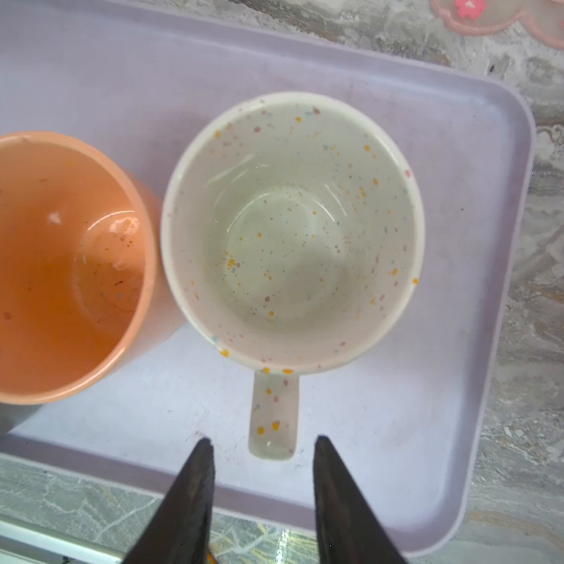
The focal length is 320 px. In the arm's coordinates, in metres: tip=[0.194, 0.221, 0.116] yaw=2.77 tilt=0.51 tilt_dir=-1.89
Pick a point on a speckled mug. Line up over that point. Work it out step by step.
Speckled mug: pixel (291, 234)
Where the gripper would land: (262, 431)
Offset right in the picture ~ 0.015 m
Offset up in the picture ~ 0.080 m
Picture right, in the arm's axes = (cos(yaw), sin(yaw)) = (cos(2.77), sin(2.77)) = (-0.932, 0.363)
Picture up, in the arm's axes = (-sin(yaw), cos(yaw)) = (-0.363, -0.932)
Move = offset right * picture right + offset up * picture up = 0.015 * (-0.932, 0.363) + 0.080 * (-0.363, -0.932) = (-0.043, -0.069) m
Target = tip + move = (0.194, 0.221) + (-0.043, -0.069) = (0.151, 0.152) m
Length of the move = sqrt((-0.043)**2 + (-0.069)**2) = 0.081 m
Lined up before the move (within 0.02 m)? 0.081 >= 0.02, so no
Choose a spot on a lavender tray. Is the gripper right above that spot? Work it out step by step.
Lavender tray: pixel (99, 74)
Where the gripper would land: (262, 431)
Offset right in the picture ~ -0.109 m
Offset up in the picture ~ 0.177 m
Picture right, in the arm's axes = (cos(yaw), sin(yaw)) = (cos(2.77), sin(2.77)) = (-0.932, 0.363)
Picture up, in the arm's axes = (-sin(yaw), cos(yaw)) = (-0.363, -0.932)
Move = offset right * picture right + offset up * picture up = -0.109 * (-0.932, 0.363) + 0.177 * (-0.363, -0.932) = (0.037, -0.205) m
Target = tip + move = (0.194, 0.221) + (0.037, -0.205) = (0.231, 0.016) m
Length of the move = sqrt(0.037**2 + (-0.205)**2) = 0.208 m
Lined up (within 0.02 m)? 0.208 >= 0.02, so no
